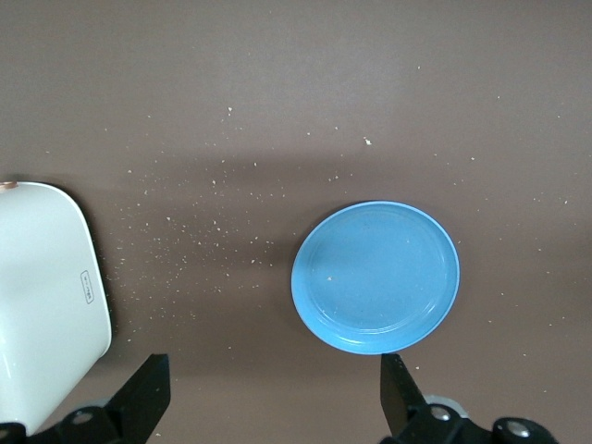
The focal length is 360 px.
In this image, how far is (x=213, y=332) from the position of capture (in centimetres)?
46.3

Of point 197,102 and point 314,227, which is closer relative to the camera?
point 197,102

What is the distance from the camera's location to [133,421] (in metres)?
0.118

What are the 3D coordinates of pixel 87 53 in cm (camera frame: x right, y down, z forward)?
(-21.8, -17.8, 36.6)

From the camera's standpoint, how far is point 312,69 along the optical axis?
375 mm

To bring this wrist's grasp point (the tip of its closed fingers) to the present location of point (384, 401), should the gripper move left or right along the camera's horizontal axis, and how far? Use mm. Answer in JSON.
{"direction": "right", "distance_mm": 45}

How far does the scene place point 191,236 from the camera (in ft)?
1.395

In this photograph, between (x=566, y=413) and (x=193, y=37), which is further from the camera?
(x=566, y=413)

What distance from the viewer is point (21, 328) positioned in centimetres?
30.1

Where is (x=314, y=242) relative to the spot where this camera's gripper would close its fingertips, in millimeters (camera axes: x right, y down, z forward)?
(29, -43, 252)

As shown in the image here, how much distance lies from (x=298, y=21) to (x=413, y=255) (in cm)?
28.7

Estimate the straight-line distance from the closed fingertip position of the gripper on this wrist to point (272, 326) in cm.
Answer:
30.7

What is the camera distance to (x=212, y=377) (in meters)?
0.484

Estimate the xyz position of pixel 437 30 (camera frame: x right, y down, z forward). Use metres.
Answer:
(0.143, -0.201, 0.367)

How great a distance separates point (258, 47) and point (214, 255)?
0.778ft

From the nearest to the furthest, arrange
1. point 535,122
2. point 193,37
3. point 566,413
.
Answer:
point 193,37
point 535,122
point 566,413

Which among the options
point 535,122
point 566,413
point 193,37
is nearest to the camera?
point 193,37

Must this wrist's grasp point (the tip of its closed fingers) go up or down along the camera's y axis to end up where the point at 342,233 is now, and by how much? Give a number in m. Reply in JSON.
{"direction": "up", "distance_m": 0.053}

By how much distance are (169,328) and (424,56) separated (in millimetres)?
439

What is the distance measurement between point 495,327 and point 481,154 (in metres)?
0.231

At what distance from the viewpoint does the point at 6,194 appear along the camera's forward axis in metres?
0.343

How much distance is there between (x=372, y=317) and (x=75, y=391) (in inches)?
16.36

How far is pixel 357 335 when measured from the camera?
45.5 cm

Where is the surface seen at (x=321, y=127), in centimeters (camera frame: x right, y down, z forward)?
(2.4, -10.8, 39.2)

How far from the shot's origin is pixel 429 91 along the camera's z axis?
383 mm

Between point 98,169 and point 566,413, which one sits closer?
point 98,169

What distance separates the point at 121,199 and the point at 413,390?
38.9cm
